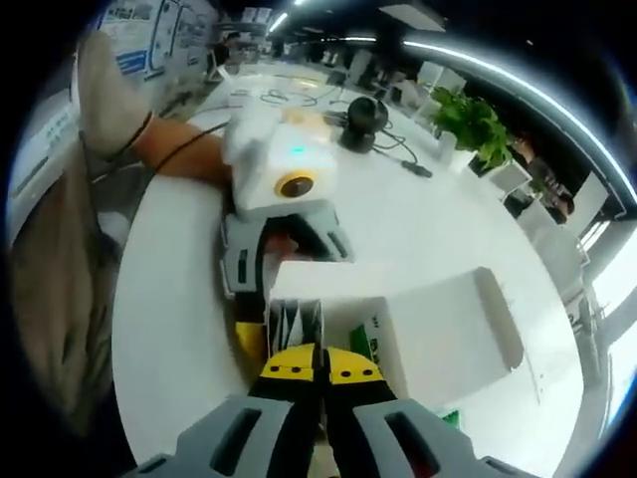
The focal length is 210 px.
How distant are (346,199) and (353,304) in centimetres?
22.0

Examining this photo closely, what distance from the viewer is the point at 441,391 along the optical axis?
90 mm

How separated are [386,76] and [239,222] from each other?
496.6 cm

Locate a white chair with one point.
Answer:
[510,179]

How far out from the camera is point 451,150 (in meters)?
0.598

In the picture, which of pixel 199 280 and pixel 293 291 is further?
pixel 199 280

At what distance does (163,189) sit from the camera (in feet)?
0.745

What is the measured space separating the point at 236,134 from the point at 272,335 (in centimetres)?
13.0

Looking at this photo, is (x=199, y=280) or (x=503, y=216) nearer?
(x=199, y=280)

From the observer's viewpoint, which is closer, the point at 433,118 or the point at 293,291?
the point at 293,291

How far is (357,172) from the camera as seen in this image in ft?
1.284

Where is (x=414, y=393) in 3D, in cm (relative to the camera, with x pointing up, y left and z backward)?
(-8.8, -5.1, -9.4)

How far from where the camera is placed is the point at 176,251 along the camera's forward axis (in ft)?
0.602

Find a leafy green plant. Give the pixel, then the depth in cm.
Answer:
(472,119), 45.8 cm

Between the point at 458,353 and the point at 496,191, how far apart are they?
178.8 cm

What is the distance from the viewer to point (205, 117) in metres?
0.403

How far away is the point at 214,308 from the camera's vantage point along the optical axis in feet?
0.541

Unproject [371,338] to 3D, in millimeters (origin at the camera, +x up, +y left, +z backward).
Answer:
(-66, -30, -138)

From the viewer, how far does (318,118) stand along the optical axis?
16.60 inches
